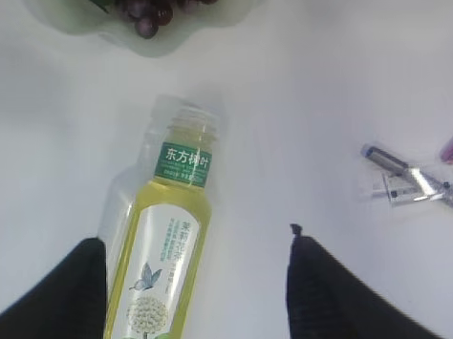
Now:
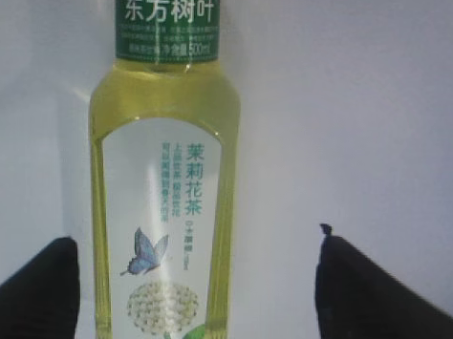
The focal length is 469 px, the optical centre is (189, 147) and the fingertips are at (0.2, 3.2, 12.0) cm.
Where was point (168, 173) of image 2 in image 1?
[170, 234]
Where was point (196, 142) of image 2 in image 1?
[187, 221]
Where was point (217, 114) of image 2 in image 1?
[200, 211]
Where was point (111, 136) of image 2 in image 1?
[146, 209]
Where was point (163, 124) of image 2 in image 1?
[173, 208]
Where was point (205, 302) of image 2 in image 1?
[172, 318]
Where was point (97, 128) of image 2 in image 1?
[139, 204]
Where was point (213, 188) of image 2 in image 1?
[190, 248]
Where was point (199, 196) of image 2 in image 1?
[182, 250]
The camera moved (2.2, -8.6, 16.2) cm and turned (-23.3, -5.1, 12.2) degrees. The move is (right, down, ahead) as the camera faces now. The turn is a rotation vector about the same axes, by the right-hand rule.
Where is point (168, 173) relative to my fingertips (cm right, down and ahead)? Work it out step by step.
In image 1: (170, 234)
Lens distortion: small
With the camera's turn undone = (170, 234) rotated by (23.3, 5.1, -12.2) degrees = (210, 39)
Parallax in y = 39 - 173 = -134 px
Pixels from centre = 39 - 147 = -108 px
Depth = (focal length * move down - pixels from centre * move ahead) / parallax = (469 * (-8.6) - (-108) * 16.2) / (-134) = (-4033.4 - (-1749.6)) / (-134) = -2283.8 / (-134) = 17.0 cm
Right of the camera = (x - centre x) * depth / focal length = (168 - 189) * 17.0 / 469 = -0.8 cm
Down from the camera = (y - centre y) * depth / focal length = (173 - 147) * 17.0 / 469 = 0.9 cm
From the fingertips = (right, down, depth) - fingertips = (-0.8, 0.9, 17.0) - (0.2, 3.2, 12.0) = (-1.0, -2.3, 5.0) cm
Between the fingers? no
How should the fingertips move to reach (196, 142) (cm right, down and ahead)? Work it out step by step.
In image 1: (187, 221)
Lens distortion: small
With the camera's turn undone = (187, 221) rotated by (23.3, 5.1, -12.2) degrees = (225, 22)
Parallax in y = 22 - 142 = -120 px
Pixels from centre = 22 - 147 = -125 px
Depth = (focal length * move down - pixels from centre * move ahead) / parallax = (469 * (-8.6) - (-125) * 16.2) / (-120) = (-4033.4 - (-2025)) / (-120) = -2008.4 / (-120) = 16.7 cm
Right of the camera = (x - centre x) * depth / focal length = (196 - 189) * 16.7 / 469 = 0.2 cm
Down from the camera = (y - centre y) * depth / focal length = (142 - 147) * 16.7 / 469 = -0.2 cm
From the fingertips = (right, down, depth) - fingertips = (0.2, -0.2, 16.7) - (0.2, 3.2, 12.0) = (0.0, -3.4, 4.7) cm
Between the fingers? no
